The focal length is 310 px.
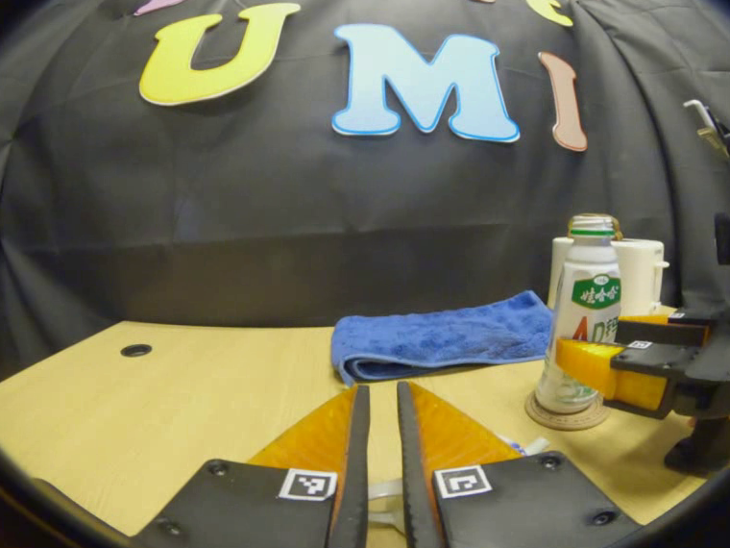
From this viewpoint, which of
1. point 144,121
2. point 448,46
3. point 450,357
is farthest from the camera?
point 448,46

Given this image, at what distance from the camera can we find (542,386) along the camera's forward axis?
0.256 meters

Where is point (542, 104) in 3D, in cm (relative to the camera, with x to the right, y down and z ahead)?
(42.8, -46.2, 55.4)

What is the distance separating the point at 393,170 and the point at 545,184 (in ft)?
1.179

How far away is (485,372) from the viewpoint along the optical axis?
38.5 centimetres

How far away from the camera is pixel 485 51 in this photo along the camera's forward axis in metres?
0.521

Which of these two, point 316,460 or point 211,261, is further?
point 211,261

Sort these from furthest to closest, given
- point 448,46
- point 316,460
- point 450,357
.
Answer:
point 448,46 > point 450,357 > point 316,460

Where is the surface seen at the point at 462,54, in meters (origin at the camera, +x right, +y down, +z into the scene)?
(0.223, -0.580, 0.525)

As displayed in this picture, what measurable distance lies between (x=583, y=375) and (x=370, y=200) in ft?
1.682

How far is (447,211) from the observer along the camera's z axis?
612 millimetres

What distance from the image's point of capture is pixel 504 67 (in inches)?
20.94

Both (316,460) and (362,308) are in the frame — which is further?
(362,308)

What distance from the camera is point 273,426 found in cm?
28.6

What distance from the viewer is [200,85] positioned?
47.3 centimetres

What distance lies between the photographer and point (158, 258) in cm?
55.1

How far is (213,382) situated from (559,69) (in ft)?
3.551

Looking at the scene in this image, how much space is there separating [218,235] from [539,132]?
0.755 metres

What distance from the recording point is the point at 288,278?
608 millimetres

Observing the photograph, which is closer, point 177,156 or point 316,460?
point 316,460

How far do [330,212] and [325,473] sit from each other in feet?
1.860

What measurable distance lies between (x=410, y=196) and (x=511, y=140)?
0.920ft

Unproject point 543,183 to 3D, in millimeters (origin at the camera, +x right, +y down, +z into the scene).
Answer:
(409, -232, 602)
